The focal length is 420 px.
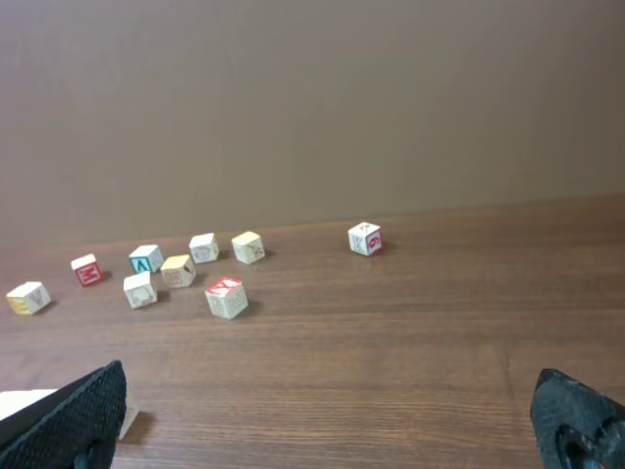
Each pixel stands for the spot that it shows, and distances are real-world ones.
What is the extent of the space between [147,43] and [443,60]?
1.288 ft

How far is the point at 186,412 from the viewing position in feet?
1.146

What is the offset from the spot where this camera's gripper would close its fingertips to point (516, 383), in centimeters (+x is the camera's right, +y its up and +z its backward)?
(15.0, -7.8, -21.7)

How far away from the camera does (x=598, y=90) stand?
507 millimetres

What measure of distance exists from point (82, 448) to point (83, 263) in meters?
0.574

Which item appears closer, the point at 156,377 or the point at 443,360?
the point at 443,360

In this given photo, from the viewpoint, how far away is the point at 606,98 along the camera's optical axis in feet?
1.669

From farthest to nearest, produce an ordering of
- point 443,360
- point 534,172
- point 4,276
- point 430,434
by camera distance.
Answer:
point 4,276 → point 534,172 → point 443,360 → point 430,434

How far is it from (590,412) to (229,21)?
1.918ft

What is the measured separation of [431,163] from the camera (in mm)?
583

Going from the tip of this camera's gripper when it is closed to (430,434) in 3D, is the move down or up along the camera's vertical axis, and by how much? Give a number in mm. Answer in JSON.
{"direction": "down", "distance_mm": 103}

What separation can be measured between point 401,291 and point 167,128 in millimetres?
417

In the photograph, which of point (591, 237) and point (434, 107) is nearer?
point (591, 237)

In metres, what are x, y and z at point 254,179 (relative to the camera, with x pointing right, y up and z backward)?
(-0.086, 0.083, -0.640)

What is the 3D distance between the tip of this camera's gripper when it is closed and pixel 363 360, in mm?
283

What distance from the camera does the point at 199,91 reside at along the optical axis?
594mm

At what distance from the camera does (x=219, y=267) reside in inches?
22.50

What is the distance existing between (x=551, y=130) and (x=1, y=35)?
0.764 metres

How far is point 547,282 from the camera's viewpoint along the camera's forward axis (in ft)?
1.354

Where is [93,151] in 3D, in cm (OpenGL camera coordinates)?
(-33.9, 12.8, -66.4)

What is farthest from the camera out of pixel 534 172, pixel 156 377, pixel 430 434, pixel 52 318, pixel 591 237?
pixel 534 172

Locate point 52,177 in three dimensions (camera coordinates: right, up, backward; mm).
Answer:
(-421, 92, -697)

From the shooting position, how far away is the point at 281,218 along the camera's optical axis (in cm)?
66.1

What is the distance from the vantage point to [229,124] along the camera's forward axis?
608mm

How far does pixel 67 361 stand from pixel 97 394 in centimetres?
42.6

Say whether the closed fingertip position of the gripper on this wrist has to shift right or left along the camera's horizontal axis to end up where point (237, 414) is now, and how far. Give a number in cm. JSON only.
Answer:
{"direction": "left", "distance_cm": 6.3}

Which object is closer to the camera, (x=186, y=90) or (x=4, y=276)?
(x=186, y=90)
